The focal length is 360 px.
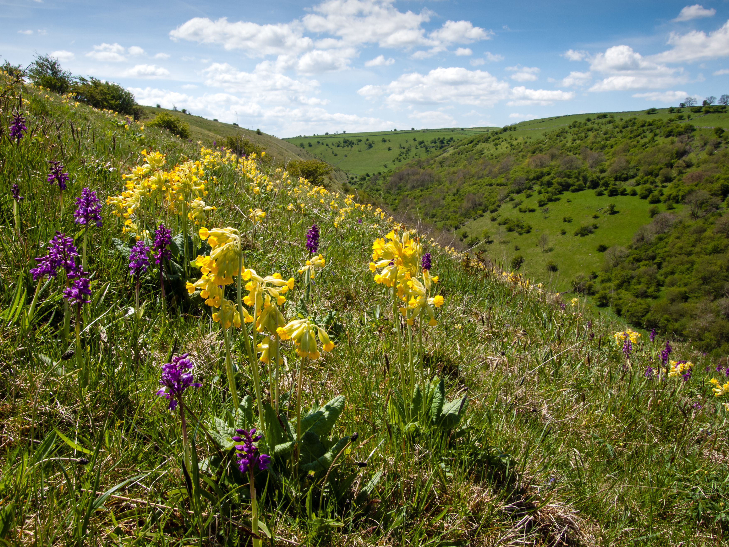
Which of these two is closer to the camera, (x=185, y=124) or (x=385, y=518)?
(x=385, y=518)

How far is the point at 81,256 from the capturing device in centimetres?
237

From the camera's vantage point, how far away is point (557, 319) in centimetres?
518

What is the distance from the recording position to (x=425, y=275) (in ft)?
6.35

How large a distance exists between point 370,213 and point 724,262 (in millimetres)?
102727

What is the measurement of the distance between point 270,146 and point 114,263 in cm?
7461

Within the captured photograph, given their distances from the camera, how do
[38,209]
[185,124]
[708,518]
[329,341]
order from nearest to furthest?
[329,341] → [708,518] → [38,209] → [185,124]

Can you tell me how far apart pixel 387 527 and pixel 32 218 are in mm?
3026

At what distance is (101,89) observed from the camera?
3931 centimetres

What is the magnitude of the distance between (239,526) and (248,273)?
82 cm

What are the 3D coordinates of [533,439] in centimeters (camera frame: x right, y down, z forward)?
(100, 98, 216)

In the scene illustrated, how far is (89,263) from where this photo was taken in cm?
257

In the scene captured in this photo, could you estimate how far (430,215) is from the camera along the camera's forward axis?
4472cm

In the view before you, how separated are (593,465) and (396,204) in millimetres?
42872

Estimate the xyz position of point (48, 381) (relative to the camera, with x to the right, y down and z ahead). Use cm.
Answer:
(-142, 49, 165)

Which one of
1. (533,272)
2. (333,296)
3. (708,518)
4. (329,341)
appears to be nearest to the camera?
(329,341)

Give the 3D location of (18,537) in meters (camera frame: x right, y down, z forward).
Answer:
(-1.02, 0.78, 1.08)

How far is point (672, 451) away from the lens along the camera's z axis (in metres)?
2.71

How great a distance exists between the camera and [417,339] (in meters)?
2.97

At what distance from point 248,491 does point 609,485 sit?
1965 mm

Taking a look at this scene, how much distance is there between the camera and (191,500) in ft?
3.95

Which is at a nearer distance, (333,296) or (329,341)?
(329,341)

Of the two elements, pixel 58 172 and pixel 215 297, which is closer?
pixel 215 297
